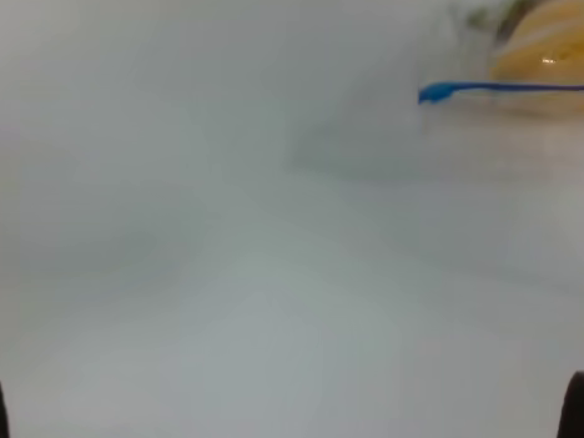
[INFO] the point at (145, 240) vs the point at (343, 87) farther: the point at (343, 87)
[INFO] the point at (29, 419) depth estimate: 358 millimetres
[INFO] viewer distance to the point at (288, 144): 481 millimetres
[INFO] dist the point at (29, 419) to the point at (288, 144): 226 millimetres
